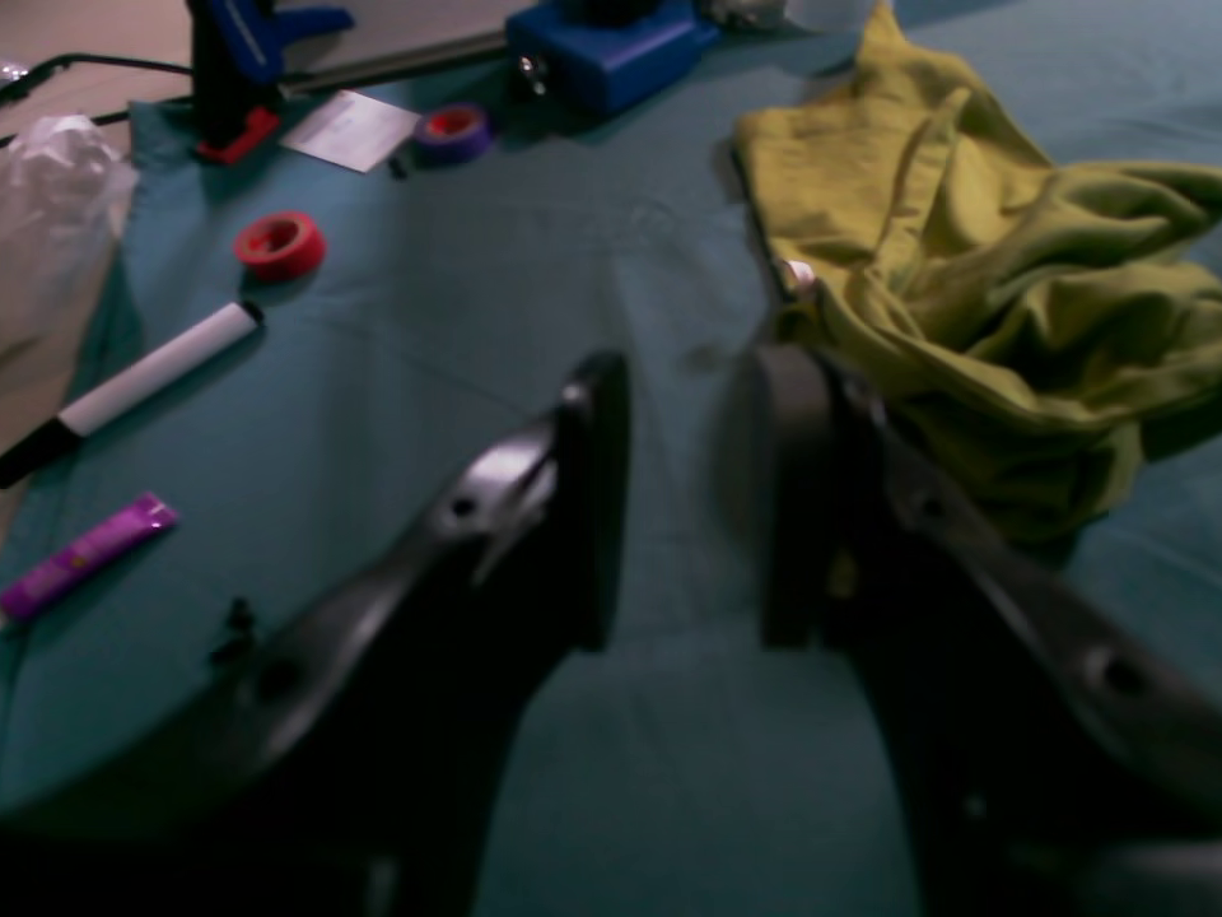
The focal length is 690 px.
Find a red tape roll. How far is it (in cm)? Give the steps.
Position in the image: (279, 246)
Edges: (248, 269), (315, 225)
Size in pixels = sqrt((315 - 248)**2 + (269 - 225)**2) = 80 px
Actual size ~ 4.6 cm
Depth = focal length * actual size / size in pixels = 690 * 4.6 / 80 = 39.7 cm
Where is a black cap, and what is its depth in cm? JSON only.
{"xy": [54, 441], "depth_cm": 33.6}
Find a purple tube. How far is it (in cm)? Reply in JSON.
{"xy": [144, 517], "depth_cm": 30.8}
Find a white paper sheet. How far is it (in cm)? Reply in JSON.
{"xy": [353, 129], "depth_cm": 50.0}
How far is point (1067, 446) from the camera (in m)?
0.234
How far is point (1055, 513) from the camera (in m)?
0.249
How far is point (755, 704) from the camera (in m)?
0.243
